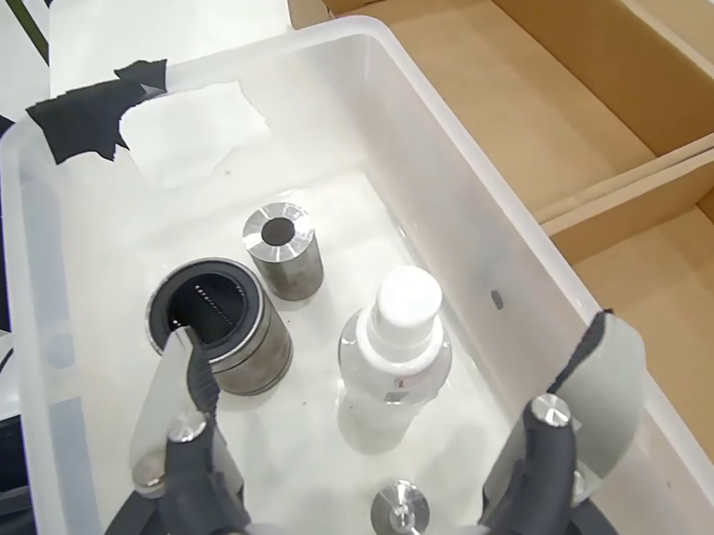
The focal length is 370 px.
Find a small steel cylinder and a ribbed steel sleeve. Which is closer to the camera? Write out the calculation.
Small steel cylinder: pixel (284, 251), depth ≈ 19.2 cm
Ribbed steel sleeve: pixel (252, 352), depth ≈ 15.8 cm
Comparison: 15.8 < 19.2
Closer: ribbed steel sleeve
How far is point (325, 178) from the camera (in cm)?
26.5
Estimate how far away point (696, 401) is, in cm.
21.1
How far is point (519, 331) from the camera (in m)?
0.169
